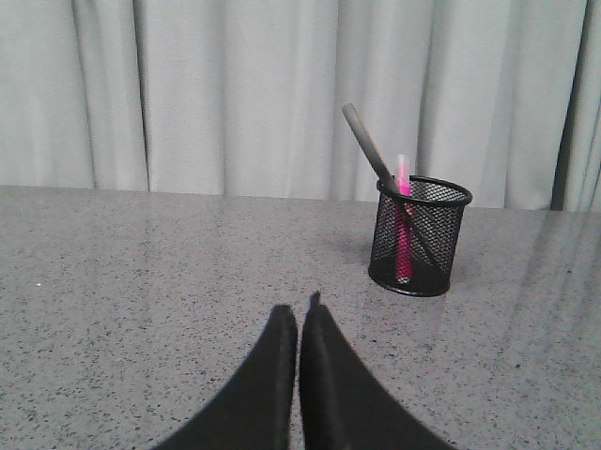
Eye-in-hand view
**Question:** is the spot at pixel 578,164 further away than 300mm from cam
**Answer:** yes

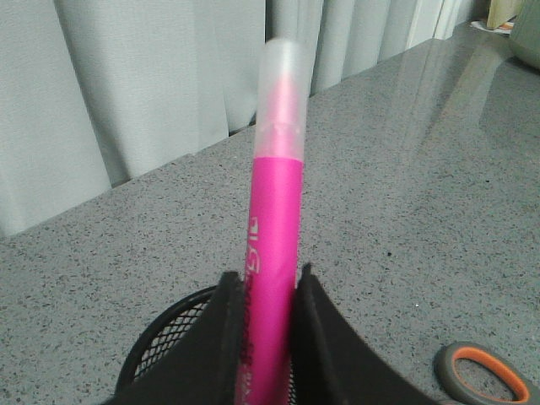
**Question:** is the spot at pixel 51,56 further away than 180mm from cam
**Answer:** yes

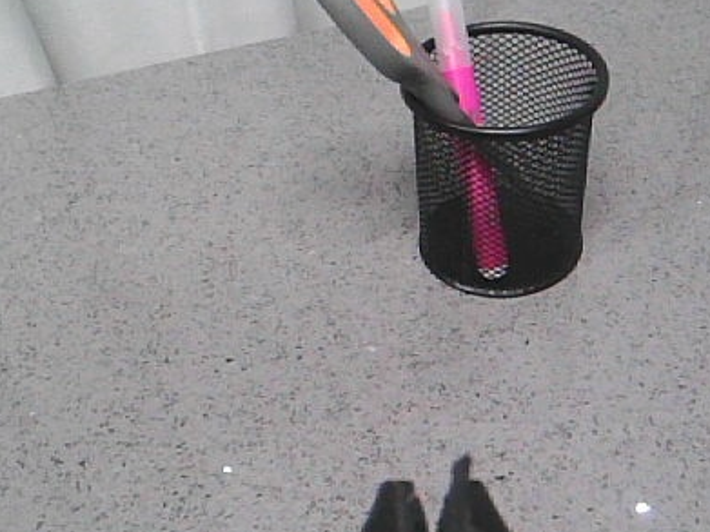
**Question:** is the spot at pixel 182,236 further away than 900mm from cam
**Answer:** no

